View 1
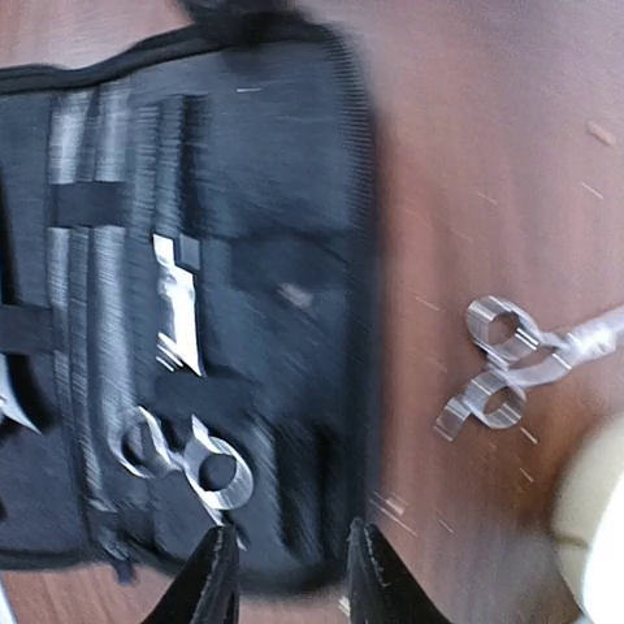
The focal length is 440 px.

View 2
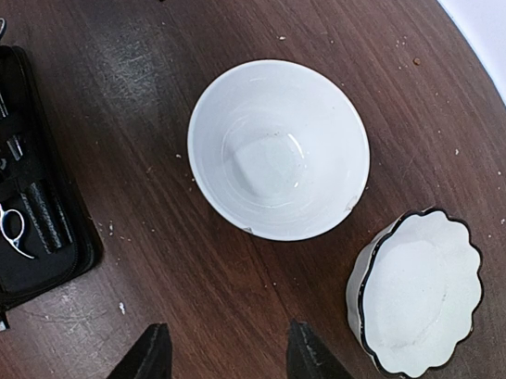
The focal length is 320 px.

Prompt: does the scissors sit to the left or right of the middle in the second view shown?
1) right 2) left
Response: 2)

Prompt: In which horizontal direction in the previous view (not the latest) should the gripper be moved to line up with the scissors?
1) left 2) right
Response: 2)

